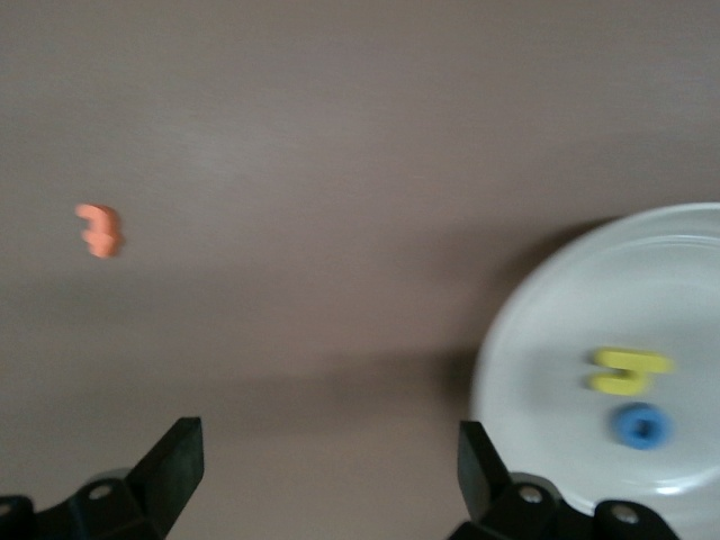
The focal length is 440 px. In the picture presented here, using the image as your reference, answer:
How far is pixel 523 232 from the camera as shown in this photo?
0.229 metres

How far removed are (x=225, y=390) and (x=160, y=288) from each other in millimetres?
75

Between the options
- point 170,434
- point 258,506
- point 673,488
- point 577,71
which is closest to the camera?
point 170,434

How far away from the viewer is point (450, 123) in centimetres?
22.4

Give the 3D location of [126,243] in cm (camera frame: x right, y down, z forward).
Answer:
(-14.3, -1.7, 26.2)

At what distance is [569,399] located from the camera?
9.30 inches

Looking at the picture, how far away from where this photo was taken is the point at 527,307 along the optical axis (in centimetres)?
22.1

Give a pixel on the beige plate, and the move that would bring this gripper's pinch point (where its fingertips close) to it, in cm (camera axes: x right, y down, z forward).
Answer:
(541, 326), offset (10.5, -3.1, 6.5)

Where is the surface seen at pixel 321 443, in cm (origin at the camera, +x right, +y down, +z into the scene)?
(-2.6, 10.6, 26.8)

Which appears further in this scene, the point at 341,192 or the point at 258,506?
the point at 258,506

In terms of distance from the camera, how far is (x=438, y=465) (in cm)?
25.9

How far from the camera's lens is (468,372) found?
0.813 ft

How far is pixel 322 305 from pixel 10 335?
0.215 metres

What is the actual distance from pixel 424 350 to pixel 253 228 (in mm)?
120

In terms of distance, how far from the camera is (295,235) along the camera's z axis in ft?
0.810

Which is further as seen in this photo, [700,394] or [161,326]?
[161,326]

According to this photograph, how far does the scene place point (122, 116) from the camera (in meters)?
0.248

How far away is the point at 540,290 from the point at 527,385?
5.5 centimetres
